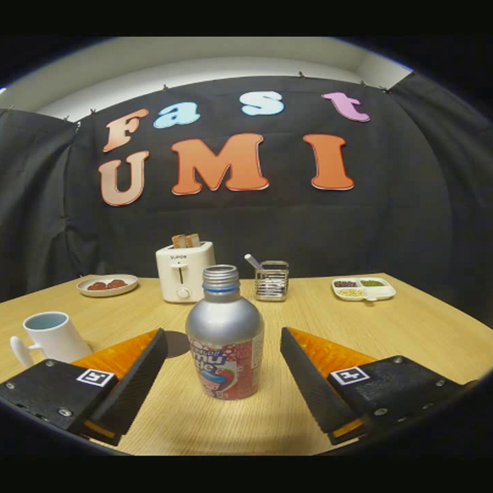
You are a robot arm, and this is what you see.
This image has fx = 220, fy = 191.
Does the aluminium juice bottle located at (224, 335) surpass 100 mm in width?
Answer:
No
Report the depth value at the aluminium juice bottle located at (224, 335). Answer in mm.
Answer:
175 mm
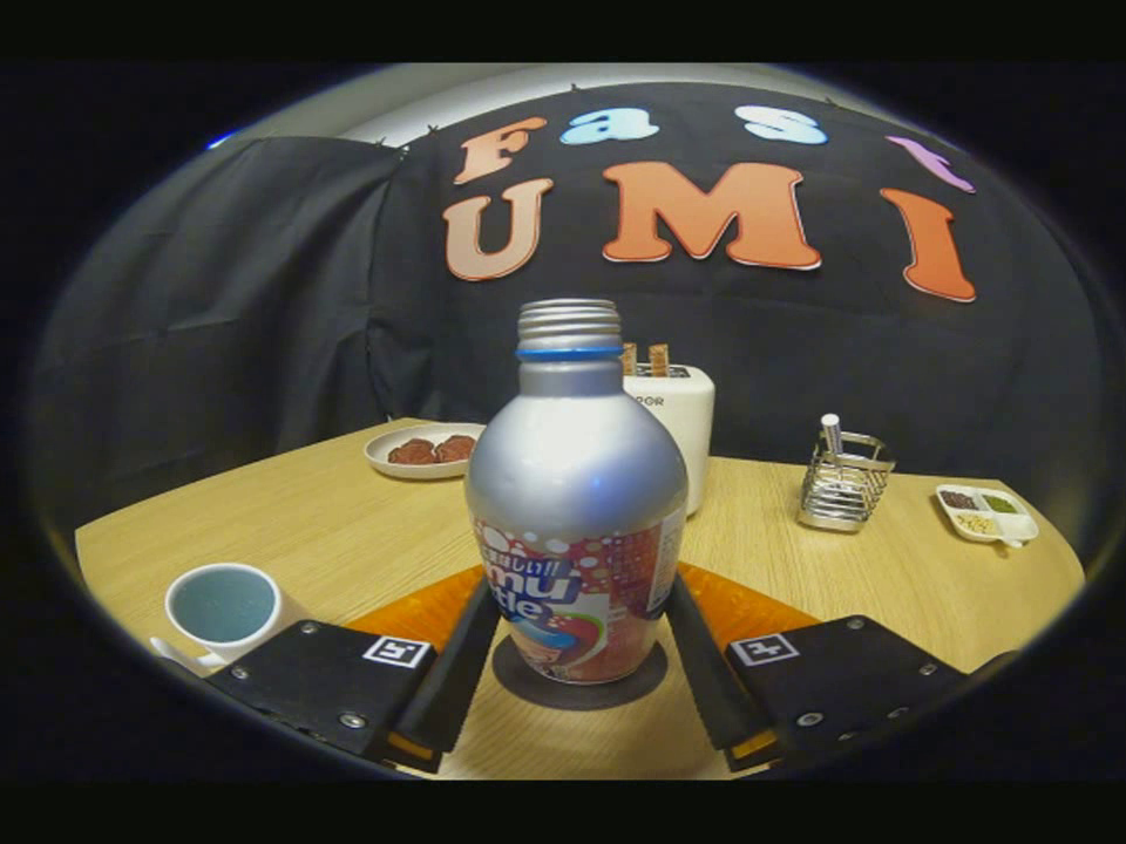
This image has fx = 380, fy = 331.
Does the silver bottle located at (576, 516) surpass 30 mm in width?
Answer:
Yes
Report the depth value at the silver bottle located at (576, 516). Answer in mm.
Answer:
91 mm
